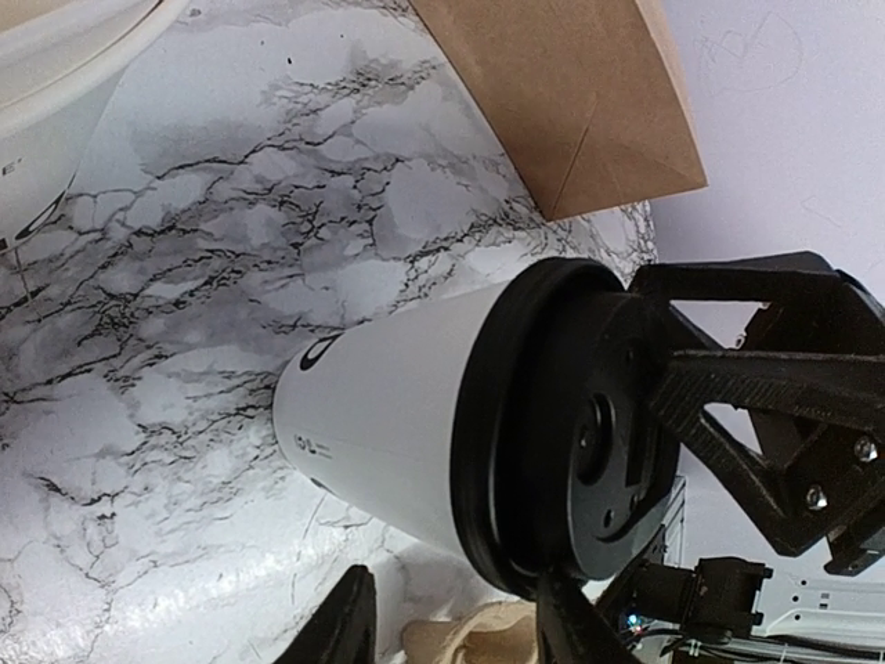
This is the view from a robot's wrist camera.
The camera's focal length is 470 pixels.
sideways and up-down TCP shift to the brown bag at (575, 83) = Right: 7.1cm and up: 12.4cm
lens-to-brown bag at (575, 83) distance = 23.7cm
